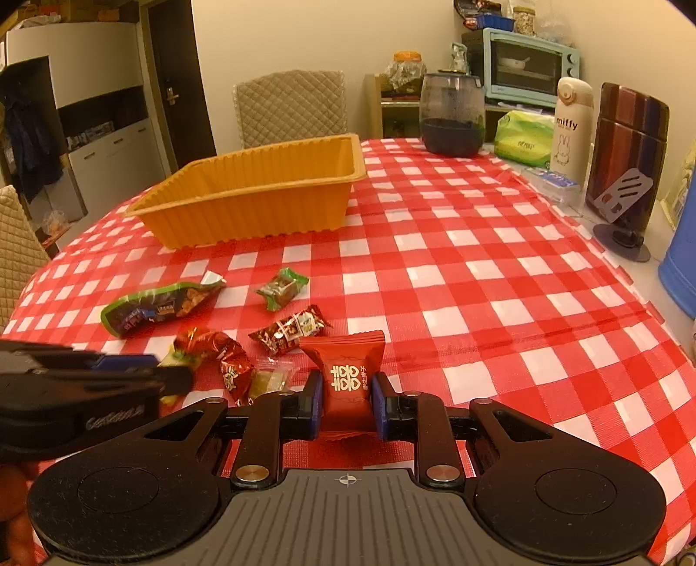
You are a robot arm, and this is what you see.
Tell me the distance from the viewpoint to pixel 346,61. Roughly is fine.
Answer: 115 centimetres
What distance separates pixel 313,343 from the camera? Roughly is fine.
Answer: 15 centimetres
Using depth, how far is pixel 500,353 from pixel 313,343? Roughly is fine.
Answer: 13 centimetres
